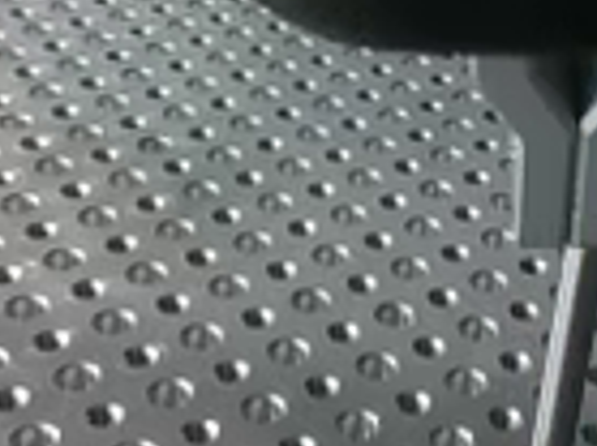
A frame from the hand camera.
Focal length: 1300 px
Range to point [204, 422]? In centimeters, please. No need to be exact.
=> The depth is 27 centimeters.
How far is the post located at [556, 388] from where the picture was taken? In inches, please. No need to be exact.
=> Maybe 9 inches.
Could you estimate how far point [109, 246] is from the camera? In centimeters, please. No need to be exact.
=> Looks like 33 centimeters.
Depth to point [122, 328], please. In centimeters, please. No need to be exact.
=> Roughly 30 centimeters from the viewpoint.
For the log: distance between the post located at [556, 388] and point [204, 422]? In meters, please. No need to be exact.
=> Roughly 0.08 meters in a straight line.
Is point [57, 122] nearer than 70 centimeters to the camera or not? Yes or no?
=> Yes.
